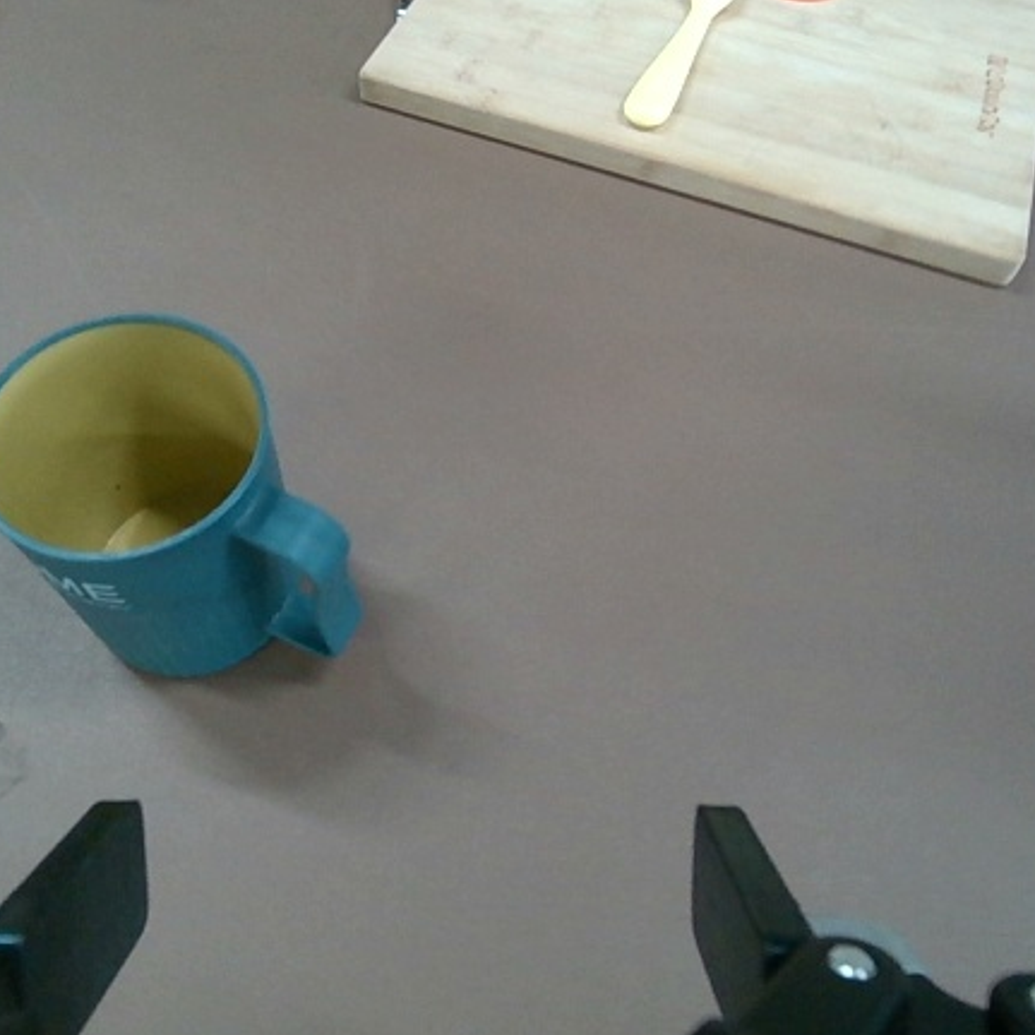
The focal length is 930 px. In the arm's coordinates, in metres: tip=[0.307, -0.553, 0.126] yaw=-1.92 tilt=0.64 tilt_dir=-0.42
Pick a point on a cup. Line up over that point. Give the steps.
Cup: at (121, 443)
Spot straight below the gripper: (428, 947)
Offset right in the picture: about -0.105 m
Offset up in the picture: about 0.153 m
Picture right, in the arm's axes = (cos(yaw), sin(yaw)) = (cos(-1.92), sin(-1.92)) = (-0.342, -0.940)
Picture up, in the arm's axes = (-sin(yaw), cos(yaw)) = (0.940, -0.342)
Move = offset right * picture right + offset up * picture up = -0.105 * (-0.342, -0.940) + 0.153 * (0.940, -0.342) = (0.180, 0.046) m
Goal = tip + move = (0.307, -0.553) + (0.180, 0.046) = (0.487, -0.507) m
Length of the move = sqrt(0.180^2 + 0.046^2) = 0.186 m
Lined up before the move (within 0.02 m)? 0.186 >= 0.02, so no
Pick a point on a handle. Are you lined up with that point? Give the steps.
Handle: at (318, 615)
Spot straight below the gripper: (428, 947)
Offset right in the picture: about -0.032 m
Offset up in the picture: about 0.086 m
Picture right, in the arm's axes = (cos(yaw), sin(yaw)) = (cos(-1.92), sin(-1.92)) = (-0.342, -0.940)
Picture up, in the arm's axes = (-sin(yaw), cos(yaw)) = (0.940, -0.342)
Move = offset right * picture right + offset up * picture up = -0.032 * (-0.342, -0.940) + 0.086 * (0.940, -0.342) = (0.092, 0.001) m
Goal = tip + move = (0.307, -0.553) + (0.092, 0.001) = (0.399, -0.552) m
Length of the move = sqrt(0.092^2 + 0.001^2) = 0.092 m
Lined up (within 0.02 m)? 0.092 >= 0.02, so no
